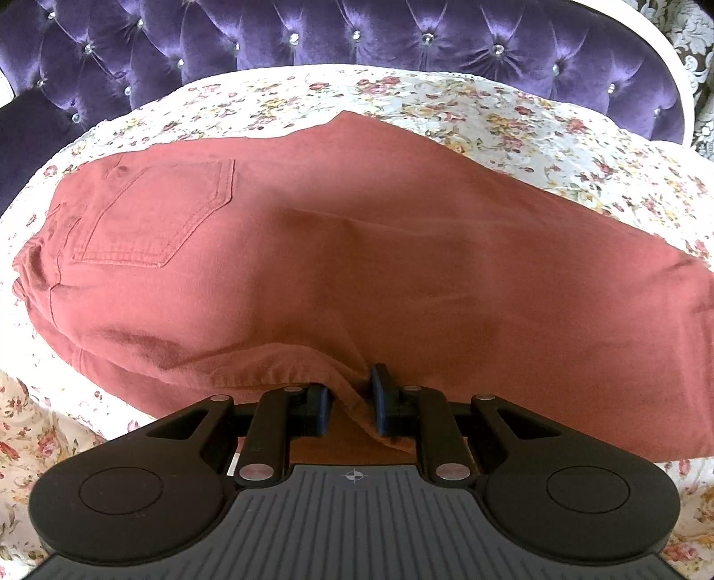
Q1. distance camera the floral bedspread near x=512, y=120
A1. about 29.9 cm

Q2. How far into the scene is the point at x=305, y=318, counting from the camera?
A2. about 15.3 cm

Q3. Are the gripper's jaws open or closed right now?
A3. Partly open

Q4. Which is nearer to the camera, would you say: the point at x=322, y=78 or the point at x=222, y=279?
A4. the point at x=222, y=279

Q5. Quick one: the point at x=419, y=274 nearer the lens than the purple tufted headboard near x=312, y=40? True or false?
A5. true

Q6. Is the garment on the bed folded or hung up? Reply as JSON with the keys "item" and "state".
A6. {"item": "garment", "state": "folded"}

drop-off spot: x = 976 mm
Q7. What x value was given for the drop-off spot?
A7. The drop-off spot's x value is 976 mm.

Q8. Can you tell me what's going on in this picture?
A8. A black robotic gripper is at the edge of a reddish folded garment with a pocket, which lies on a flowery bedspread in front of a purple tufted headboard.

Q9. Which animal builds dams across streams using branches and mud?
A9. The beaver

